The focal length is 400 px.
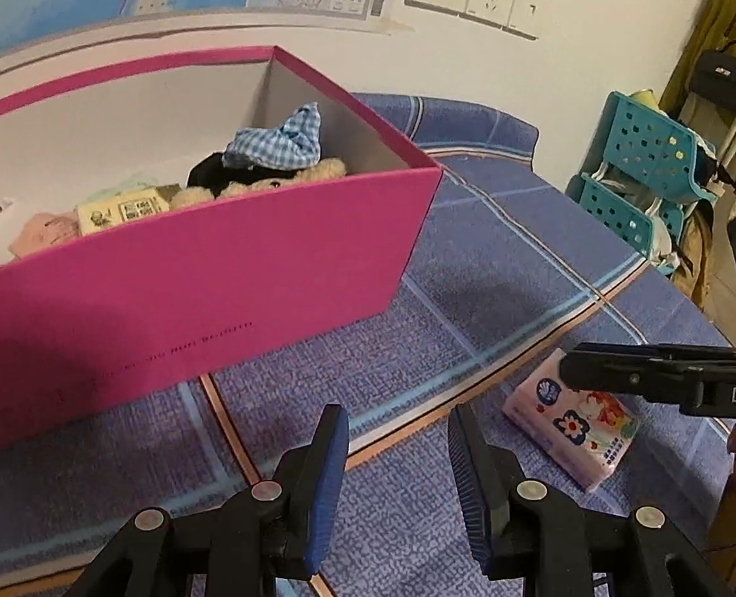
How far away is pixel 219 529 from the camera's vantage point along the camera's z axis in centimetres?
6.4

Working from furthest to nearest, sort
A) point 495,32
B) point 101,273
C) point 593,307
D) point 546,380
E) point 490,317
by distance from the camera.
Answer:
point 495,32 > point 593,307 > point 490,317 > point 546,380 > point 101,273

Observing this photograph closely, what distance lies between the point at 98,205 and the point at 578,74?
2.372 ft

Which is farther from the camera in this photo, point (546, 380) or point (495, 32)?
point (495, 32)

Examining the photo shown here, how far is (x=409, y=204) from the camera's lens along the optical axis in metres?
0.189

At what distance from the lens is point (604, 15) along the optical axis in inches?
18.37

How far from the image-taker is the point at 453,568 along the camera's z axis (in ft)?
0.475

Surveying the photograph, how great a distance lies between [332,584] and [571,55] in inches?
28.97

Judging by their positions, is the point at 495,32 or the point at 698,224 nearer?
the point at 495,32

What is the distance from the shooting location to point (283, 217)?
151 millimetres

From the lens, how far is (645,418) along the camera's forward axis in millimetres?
221

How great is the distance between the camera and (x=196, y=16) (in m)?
0.259

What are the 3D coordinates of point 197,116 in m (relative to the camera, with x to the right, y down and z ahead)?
(-0.154, -0.161, 0.306)

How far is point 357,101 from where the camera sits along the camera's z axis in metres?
0.229

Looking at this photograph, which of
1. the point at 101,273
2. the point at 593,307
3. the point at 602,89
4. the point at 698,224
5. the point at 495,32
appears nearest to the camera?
the point at 101,273

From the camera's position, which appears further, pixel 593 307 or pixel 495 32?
pixel 495 32

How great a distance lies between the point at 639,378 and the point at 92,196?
396 millimetres

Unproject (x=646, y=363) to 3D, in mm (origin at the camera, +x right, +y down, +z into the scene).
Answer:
(144, 33, 168)

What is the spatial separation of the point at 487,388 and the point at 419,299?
0.257 feet

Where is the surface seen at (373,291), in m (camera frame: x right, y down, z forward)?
(0.003, -0.004, 0.226)

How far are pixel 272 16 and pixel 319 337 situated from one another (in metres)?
0.300

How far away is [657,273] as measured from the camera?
37.0 cm

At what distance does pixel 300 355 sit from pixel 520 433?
13.1cm
